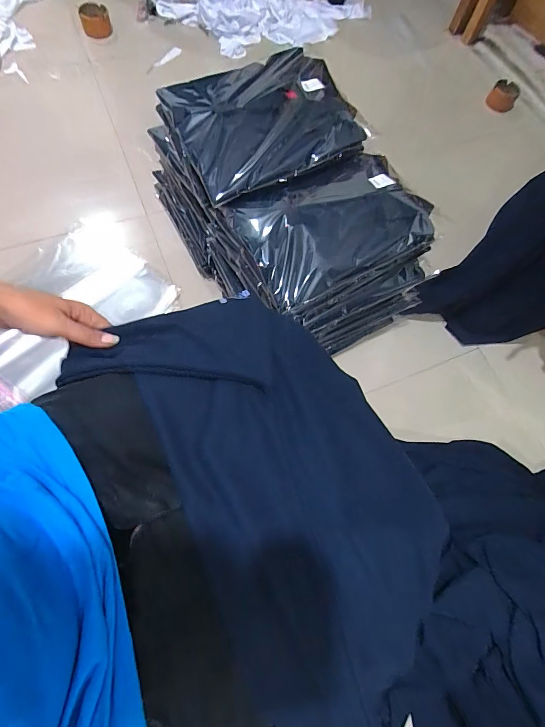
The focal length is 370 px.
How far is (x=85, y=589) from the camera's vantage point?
0.301 meters

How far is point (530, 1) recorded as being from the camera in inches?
48.28

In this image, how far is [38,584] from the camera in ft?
0.896

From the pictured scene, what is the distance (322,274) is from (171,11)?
46.02 inches

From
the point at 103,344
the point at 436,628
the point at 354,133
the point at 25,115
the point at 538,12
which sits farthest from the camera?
the point at 538,12

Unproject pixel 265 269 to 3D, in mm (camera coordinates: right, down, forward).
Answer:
(-12, -157, 617)

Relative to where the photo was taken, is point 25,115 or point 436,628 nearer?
point 436,628

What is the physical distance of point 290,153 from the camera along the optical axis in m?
0.666

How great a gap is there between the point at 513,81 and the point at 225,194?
1.123 m

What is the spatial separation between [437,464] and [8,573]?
61.5 cm

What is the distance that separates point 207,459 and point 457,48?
1594 millimetres

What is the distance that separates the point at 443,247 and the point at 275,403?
102.4 centimetres

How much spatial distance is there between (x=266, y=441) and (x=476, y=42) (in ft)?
5.295

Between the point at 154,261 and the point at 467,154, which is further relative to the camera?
the point at 467,154

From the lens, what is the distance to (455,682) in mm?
528

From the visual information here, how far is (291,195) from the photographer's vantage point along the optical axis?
65.9 centimetres

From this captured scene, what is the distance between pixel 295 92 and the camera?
0.691m

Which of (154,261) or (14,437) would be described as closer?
(14,437)

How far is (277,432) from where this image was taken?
0.395m

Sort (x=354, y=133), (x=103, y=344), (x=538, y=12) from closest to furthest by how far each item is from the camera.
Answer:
(x=103, y=344), (x=354, y=133), (x=538, y=12)

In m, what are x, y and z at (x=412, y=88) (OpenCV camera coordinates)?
(0.448, -0.880, 1.179)

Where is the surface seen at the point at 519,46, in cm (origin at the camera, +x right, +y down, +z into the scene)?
(78.9, -101.2, 117.6)

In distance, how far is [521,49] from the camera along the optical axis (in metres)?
1.168
